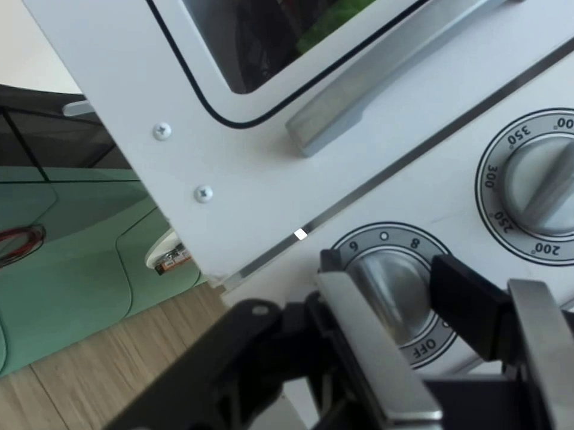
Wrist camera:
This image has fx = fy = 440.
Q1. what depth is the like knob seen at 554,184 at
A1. I'd estimate 17 centimeters.

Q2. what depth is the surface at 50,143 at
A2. I'd estimate 202 centimeters.

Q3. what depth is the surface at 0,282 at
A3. I'd estimate 184 centimeters.

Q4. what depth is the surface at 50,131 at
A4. I'd estimate 195 centimeters.

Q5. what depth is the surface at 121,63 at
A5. I'd estimate 21 centimeters.

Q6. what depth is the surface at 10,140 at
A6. I'd estimate 172 centimeters.

